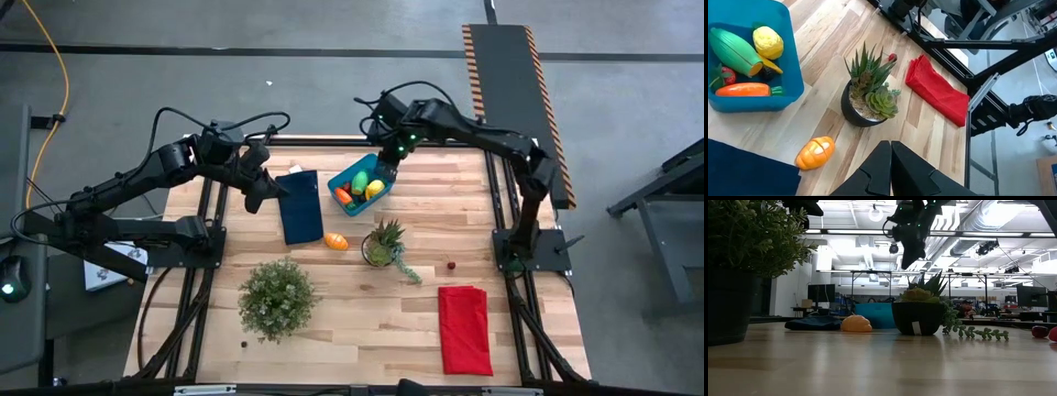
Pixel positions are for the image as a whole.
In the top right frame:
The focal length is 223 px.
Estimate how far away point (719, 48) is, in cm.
32.7
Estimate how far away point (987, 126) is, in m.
0.908
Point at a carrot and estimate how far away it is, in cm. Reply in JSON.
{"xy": [746, 90], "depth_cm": 31.9}
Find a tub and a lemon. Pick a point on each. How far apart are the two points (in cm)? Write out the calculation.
Tub: pixel (792, 75), depth ≈ 36.4 cm
Lemon: pixel (767, 41), depth ≈ 36.2 cm
Gap in the image plane ≈ 6.9 cm
Depth gap = 36.4 − 36.2 = 0.2 cm
Distance = √(gap in the image plane² + depth gap²) = √(6.9² + 0.2²) = 6.9 cm
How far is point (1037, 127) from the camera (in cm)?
364.1
